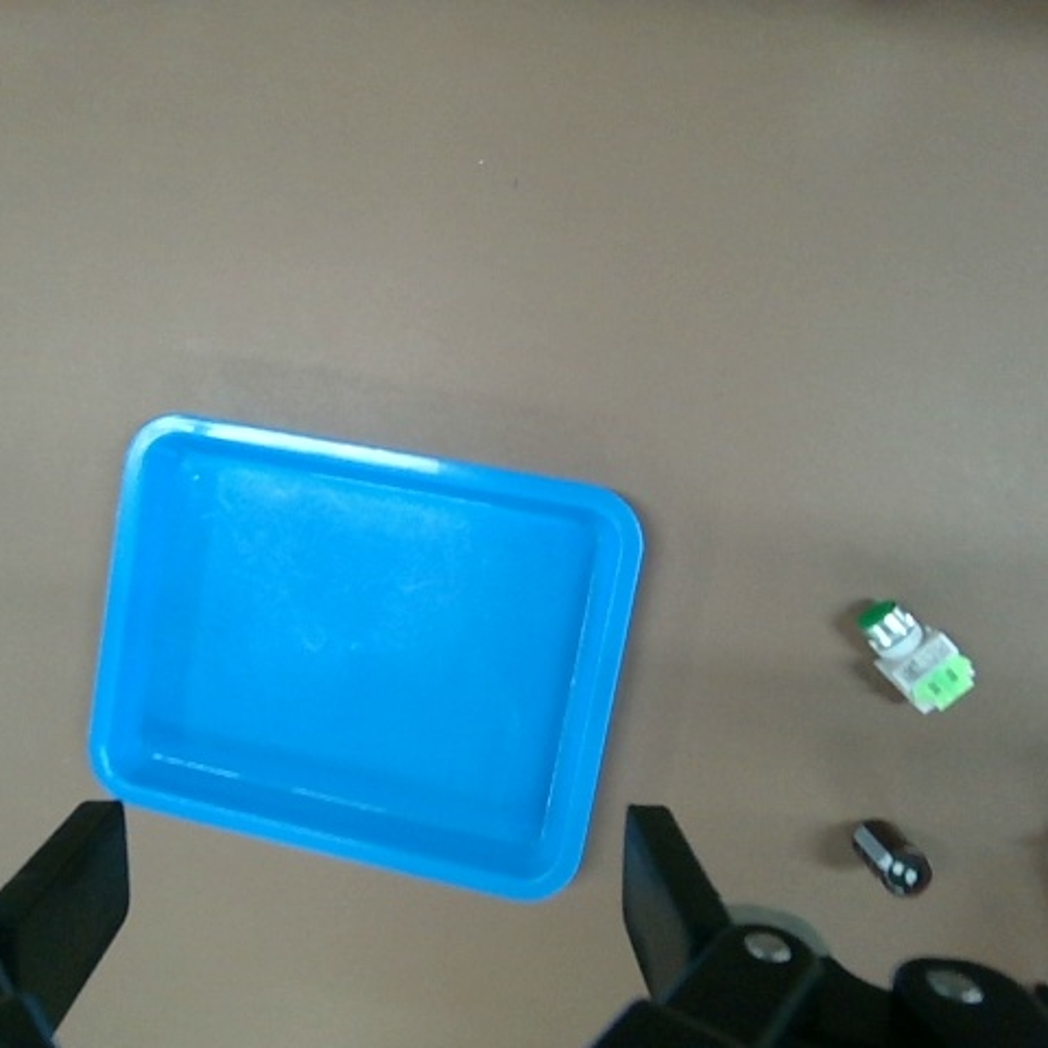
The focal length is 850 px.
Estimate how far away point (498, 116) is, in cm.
52.6
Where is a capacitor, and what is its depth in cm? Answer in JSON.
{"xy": [898, 863], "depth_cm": 48.1}
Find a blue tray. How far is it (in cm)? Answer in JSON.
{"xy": [365, 642], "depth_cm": 56.3}
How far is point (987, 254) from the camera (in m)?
0.490
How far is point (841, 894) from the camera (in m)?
0.528
